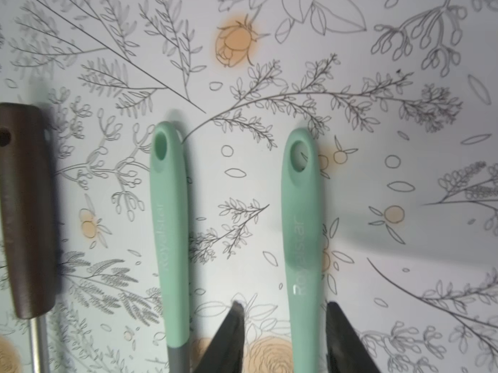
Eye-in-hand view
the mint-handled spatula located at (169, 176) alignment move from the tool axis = 0.06 metres to the left / 0.03 metres up.
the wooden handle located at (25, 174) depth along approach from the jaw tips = 0.06 metres.
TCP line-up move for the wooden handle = 0.15 metres to the left / 0.03 metres up.
